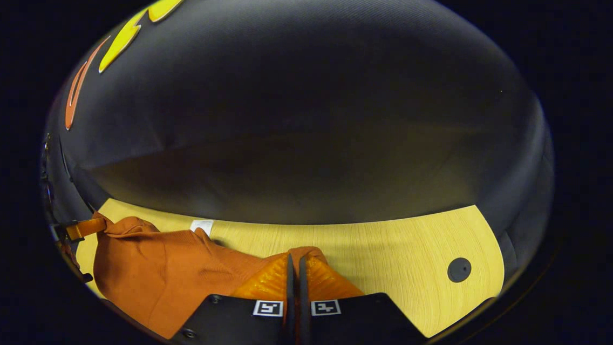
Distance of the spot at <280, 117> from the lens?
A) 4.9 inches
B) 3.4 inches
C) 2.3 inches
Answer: A
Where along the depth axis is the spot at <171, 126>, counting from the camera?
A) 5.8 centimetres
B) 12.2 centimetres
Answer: B
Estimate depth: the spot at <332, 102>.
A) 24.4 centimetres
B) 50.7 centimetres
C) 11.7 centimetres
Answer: C
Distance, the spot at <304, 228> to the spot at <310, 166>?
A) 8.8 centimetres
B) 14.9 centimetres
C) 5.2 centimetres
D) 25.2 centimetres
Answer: B
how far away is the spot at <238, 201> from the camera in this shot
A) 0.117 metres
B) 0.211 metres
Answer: B
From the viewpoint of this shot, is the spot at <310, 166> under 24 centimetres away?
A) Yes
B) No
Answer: A
